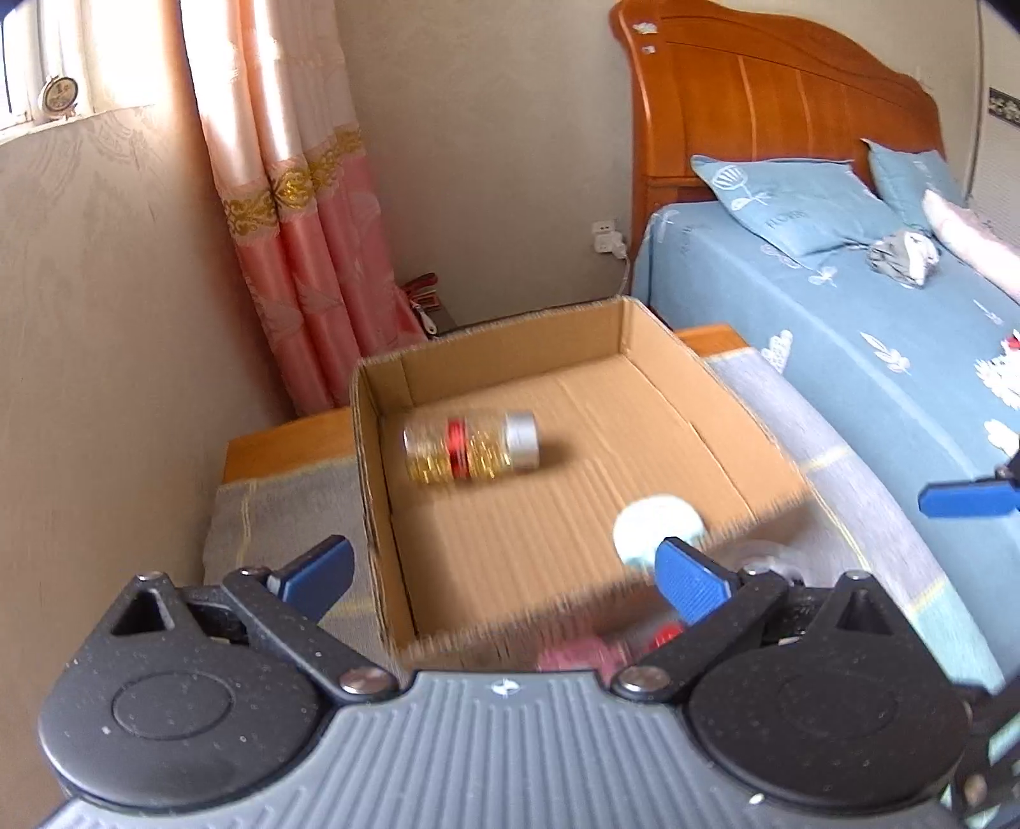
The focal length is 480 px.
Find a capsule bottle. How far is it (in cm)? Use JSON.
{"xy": [470, 447], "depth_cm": 32.4}
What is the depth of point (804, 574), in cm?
27.4
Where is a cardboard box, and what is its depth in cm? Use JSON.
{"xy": [628, 332], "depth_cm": 42.7}
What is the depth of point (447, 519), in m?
0.320
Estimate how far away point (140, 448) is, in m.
0.291
